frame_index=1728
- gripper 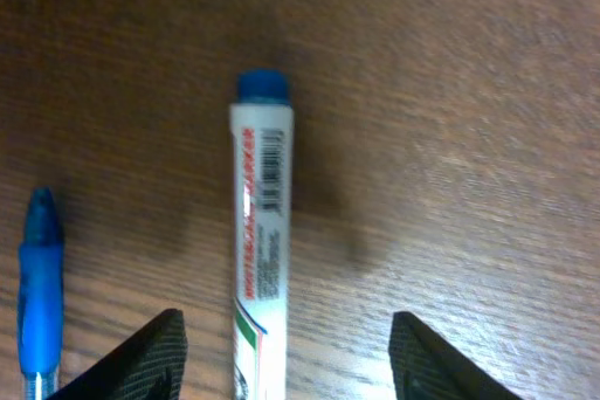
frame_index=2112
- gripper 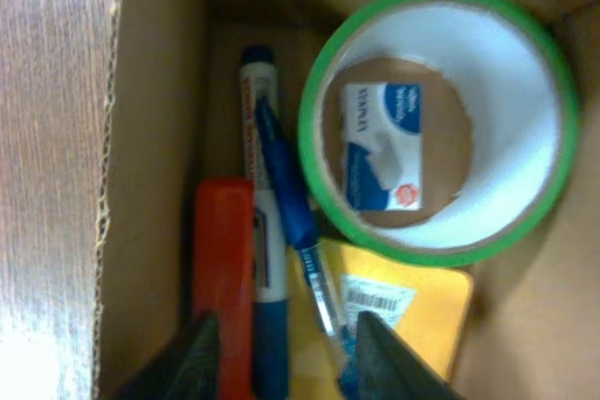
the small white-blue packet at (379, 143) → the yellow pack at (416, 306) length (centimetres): 6.9
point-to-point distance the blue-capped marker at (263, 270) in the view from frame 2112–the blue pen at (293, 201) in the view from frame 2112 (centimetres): 2.8
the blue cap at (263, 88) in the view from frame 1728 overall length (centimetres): 1.2
